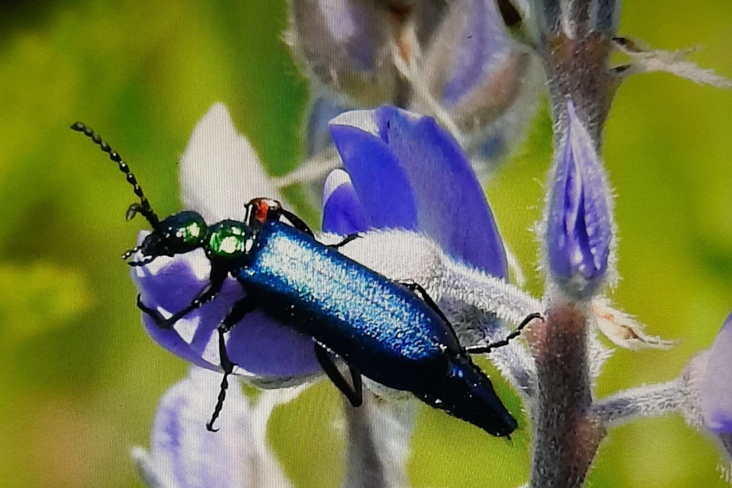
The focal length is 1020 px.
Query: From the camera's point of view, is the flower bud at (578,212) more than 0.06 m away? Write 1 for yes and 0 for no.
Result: 0
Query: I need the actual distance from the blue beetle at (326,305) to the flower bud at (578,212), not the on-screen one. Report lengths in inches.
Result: 0.4
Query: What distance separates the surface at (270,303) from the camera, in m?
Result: 0.033
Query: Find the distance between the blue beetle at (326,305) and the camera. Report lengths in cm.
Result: 3.3
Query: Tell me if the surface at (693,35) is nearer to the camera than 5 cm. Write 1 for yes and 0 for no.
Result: 1
